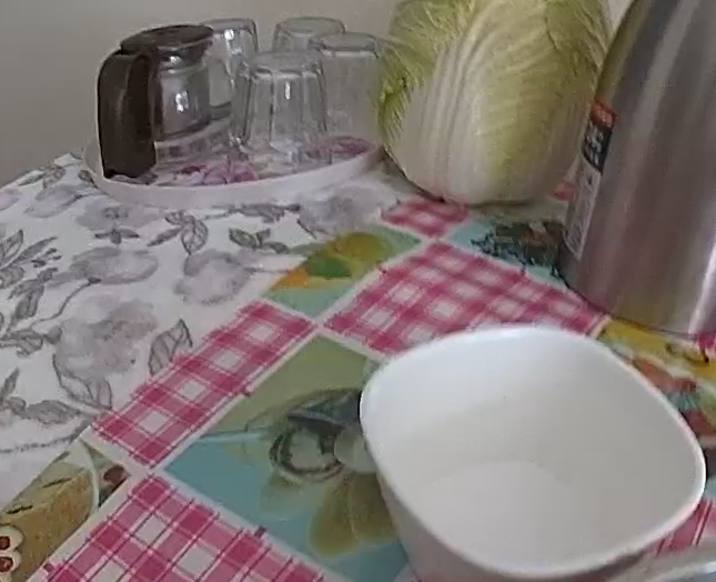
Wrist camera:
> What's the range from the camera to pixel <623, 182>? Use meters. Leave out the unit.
0.366
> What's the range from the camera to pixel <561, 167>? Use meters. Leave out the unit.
0.468
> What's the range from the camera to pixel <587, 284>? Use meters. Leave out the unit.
0.404
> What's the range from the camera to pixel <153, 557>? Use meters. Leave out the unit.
0.248
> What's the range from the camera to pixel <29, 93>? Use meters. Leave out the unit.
1.014
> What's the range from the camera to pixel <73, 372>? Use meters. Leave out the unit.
0.345
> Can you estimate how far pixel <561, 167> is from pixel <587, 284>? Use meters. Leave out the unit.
0.108
